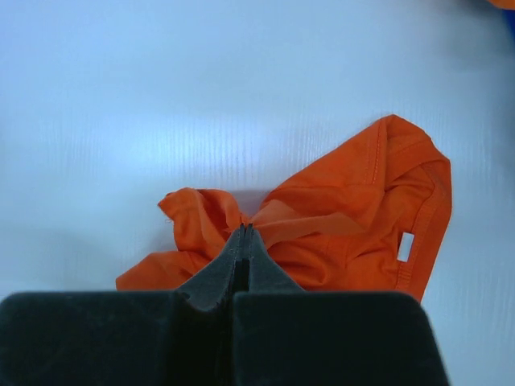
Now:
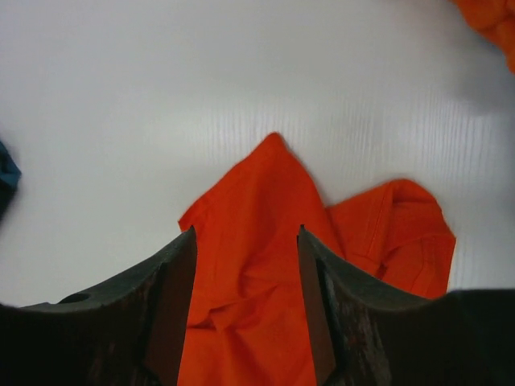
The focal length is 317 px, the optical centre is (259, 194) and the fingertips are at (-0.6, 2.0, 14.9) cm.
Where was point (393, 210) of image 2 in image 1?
[388, 144]
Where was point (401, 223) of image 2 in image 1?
[396, 154]
